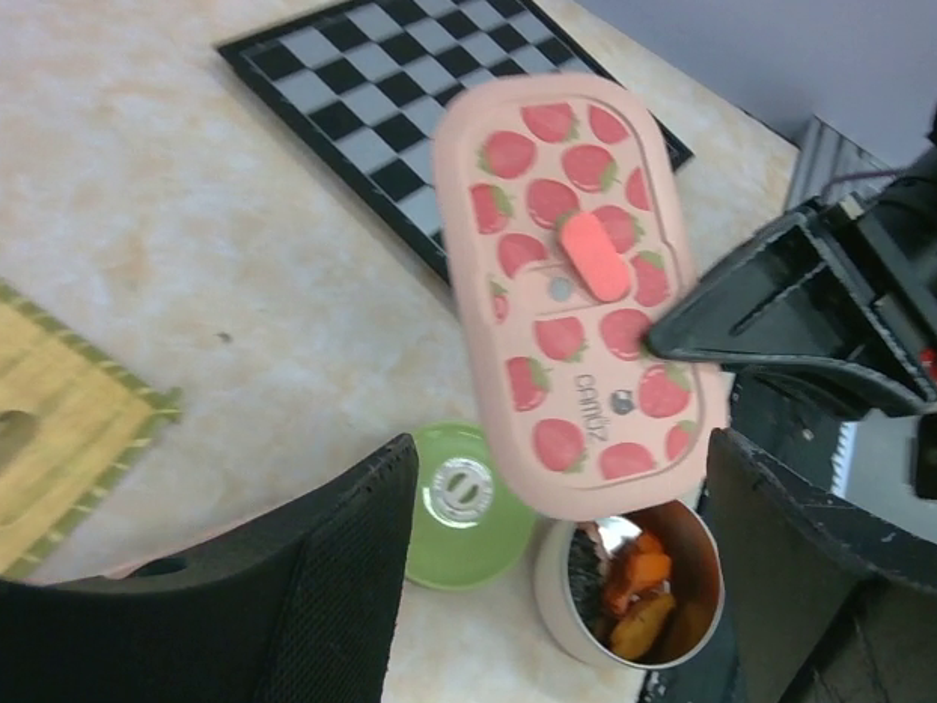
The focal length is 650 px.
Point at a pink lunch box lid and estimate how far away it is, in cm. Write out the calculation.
Location: (601, 414)
Endpoints: (521, 77), (630, 509)
Size in the image = sqrt((630 - 521)**2 + (509 - 77)**2) = 446 px
True size ~ 18.6 cm
Distance = focal length * true size / size in the image = 650 * 18.6 / 446 = 27.1 cm
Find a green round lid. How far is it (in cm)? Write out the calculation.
Location: (473, 523)
Endpoints: (468, 587), (477, 427)
Size in the image = sqrt((477 - 468)**2 + (587 - 427)**2) = 160 px
True size ~ 11.1 cm
Distance = focal length * true size / size in the image = 650 * 11.1 / 160 = 45.1 cm
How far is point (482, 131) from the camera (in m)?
0.269
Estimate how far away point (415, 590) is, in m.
0.424
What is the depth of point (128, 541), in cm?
37.8
